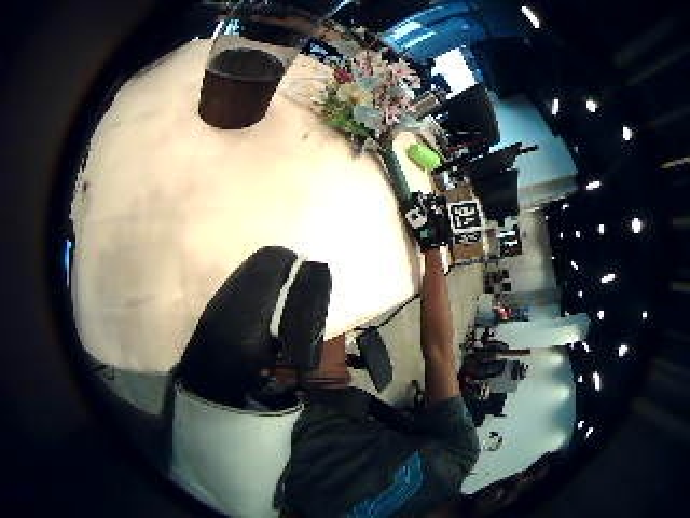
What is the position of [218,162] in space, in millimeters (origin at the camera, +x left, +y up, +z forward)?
(191, 84, 169)

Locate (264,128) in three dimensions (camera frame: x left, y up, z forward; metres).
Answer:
(0.154, 0.156, 0.217)

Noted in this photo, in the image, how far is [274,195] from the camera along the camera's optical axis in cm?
21.8

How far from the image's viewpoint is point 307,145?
10.41 inches

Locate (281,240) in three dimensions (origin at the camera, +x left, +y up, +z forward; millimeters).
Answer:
(107, -22, 215)

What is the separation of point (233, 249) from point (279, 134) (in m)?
0.19

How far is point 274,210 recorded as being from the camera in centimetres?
21.6

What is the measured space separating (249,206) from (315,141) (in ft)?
0.55

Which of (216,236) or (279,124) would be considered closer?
(216,236)

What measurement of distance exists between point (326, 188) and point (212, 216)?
181 mm

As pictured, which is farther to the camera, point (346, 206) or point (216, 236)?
point (346, 206)

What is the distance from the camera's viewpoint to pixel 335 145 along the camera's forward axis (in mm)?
304

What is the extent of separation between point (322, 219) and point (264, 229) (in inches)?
3.63

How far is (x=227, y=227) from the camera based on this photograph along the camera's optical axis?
0.561ft

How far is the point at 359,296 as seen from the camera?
28.4cm

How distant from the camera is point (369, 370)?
0.37m

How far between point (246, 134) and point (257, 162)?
0.05 meters

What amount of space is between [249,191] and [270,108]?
0.533 ft

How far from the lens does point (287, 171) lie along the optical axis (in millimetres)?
236

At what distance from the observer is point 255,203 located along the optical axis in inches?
7.83

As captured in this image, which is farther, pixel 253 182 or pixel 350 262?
pixel 350 262
